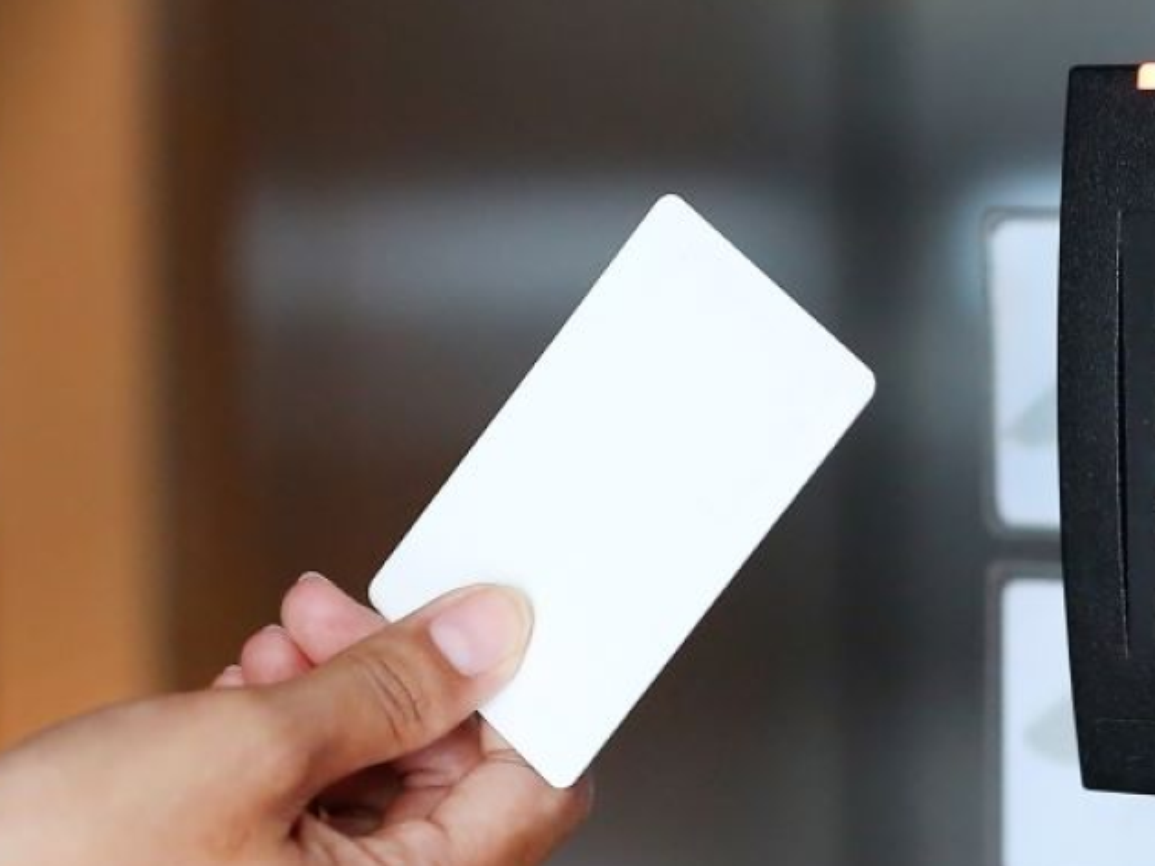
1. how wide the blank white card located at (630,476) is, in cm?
Around 5.2cm
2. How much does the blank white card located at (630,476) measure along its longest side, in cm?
Around 9.5cm
